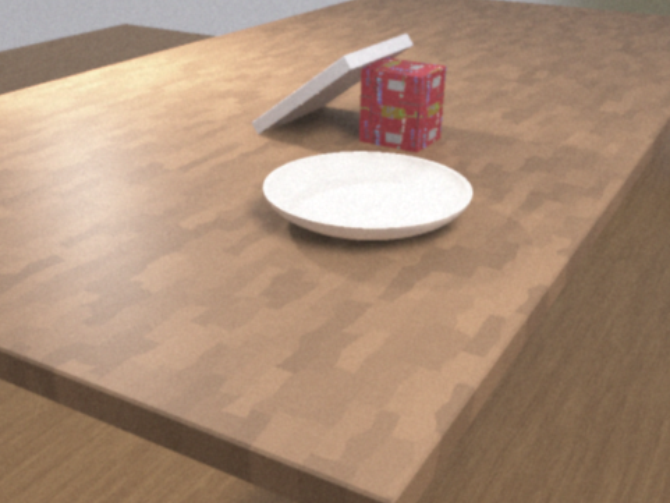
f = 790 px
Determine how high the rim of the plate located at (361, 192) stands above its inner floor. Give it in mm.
20 mm.

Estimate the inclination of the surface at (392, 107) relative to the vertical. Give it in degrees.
0 deg.

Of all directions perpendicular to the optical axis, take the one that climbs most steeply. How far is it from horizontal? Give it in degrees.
65 deg.

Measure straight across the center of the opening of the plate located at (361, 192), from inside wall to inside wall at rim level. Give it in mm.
187 mm.

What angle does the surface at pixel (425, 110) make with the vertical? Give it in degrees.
0 deg.

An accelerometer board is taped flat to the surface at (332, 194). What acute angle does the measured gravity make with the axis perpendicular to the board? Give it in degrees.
0 deg.

